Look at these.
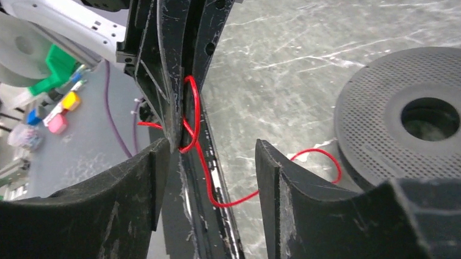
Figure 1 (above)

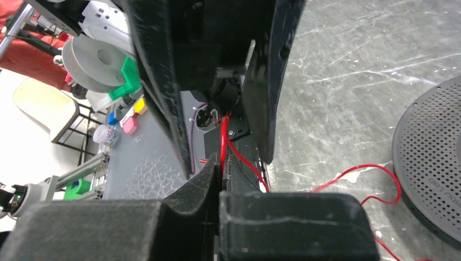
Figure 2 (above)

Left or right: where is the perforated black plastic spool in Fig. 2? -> Right
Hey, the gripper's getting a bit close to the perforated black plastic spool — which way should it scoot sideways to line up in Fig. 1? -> Right
